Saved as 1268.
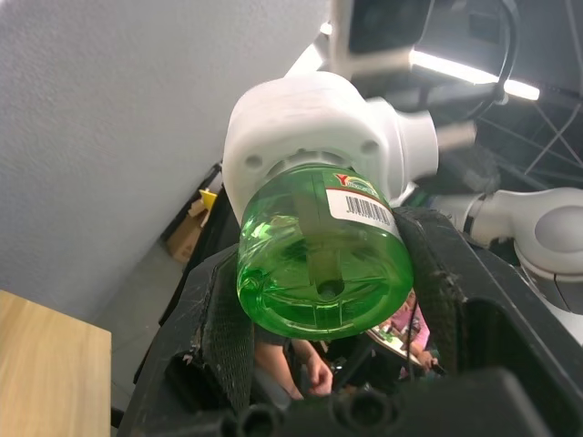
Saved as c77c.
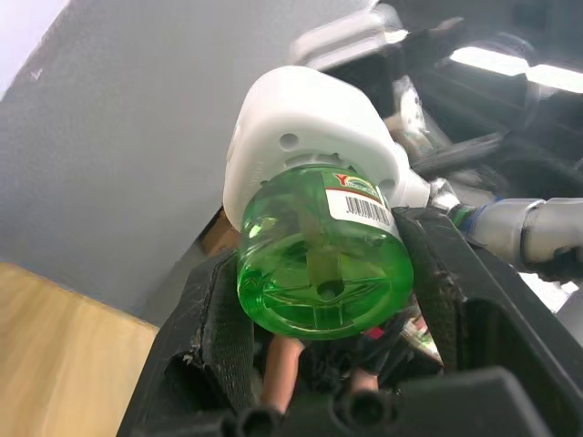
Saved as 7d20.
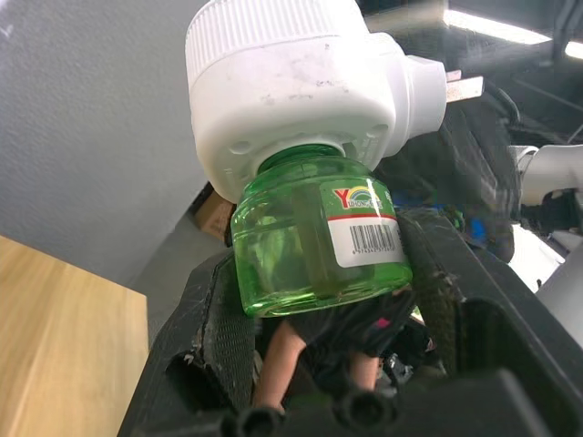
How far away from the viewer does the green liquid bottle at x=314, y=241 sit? around 7.7 cm
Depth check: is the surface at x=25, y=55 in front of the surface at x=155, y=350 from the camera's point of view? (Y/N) N
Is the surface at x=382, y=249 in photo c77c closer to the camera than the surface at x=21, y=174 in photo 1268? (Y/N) Y
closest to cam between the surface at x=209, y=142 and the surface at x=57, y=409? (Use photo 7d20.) the surface at x=209, y=142
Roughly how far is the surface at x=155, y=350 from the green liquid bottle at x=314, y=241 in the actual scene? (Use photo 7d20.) around 3.7 cm
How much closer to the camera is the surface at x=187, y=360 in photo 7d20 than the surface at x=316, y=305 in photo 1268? 2.6 cm
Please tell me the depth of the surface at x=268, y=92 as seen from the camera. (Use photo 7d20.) around 7.7 cm
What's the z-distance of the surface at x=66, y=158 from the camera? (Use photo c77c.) around 57.2 cm
